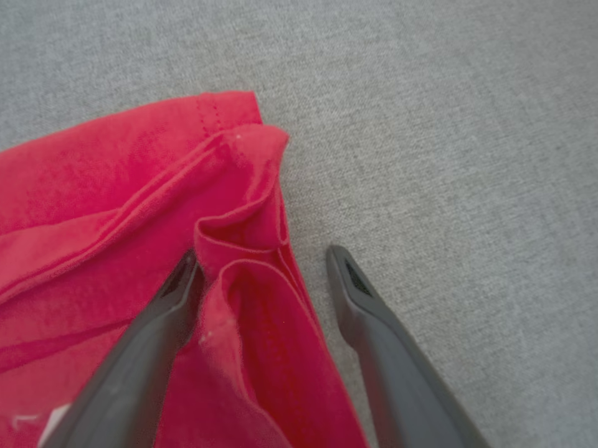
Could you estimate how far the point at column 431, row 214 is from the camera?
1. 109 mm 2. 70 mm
1. 109 mm

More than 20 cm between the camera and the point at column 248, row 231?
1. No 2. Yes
1. No

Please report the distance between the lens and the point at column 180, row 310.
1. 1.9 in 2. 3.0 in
2. 3.0 in

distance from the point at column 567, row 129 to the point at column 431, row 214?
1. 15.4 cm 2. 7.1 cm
2. 7.1 cm

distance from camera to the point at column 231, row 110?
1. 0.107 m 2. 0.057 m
1. 0.107 m

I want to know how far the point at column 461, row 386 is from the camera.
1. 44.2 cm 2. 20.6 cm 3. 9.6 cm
3. 9.6 cm

